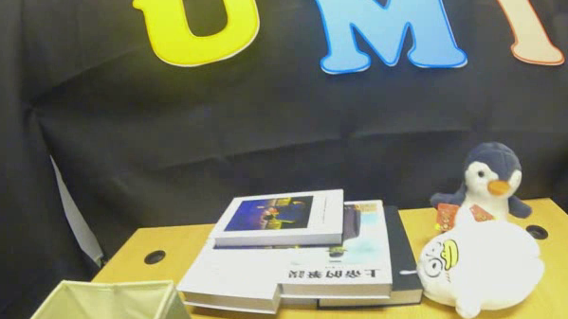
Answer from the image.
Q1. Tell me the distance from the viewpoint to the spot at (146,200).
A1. Approx. 34.1 inches

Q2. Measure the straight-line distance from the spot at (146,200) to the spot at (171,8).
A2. Approx. 25.4 inches

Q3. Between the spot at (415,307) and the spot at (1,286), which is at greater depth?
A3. The spot at (1,286)

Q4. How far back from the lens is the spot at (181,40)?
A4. Approx. 28.2 inches

